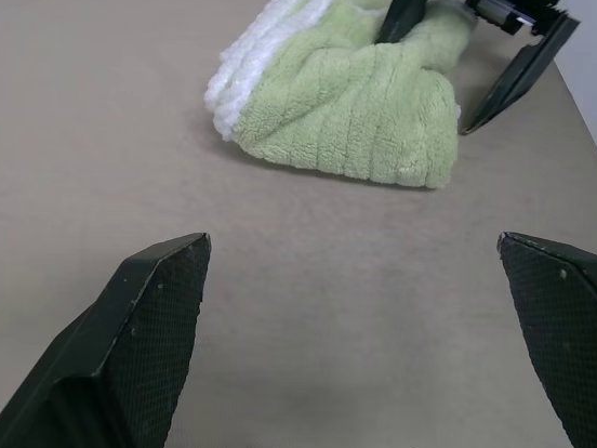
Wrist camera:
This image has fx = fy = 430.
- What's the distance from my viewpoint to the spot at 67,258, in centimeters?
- 17.7 cm.
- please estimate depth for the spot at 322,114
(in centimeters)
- 19.1 cm.
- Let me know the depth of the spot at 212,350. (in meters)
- 0.151 m.
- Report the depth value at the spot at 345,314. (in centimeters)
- 16.0 cm.
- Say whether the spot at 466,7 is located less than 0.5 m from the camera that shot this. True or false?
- True.
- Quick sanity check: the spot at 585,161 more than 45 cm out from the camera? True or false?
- False.
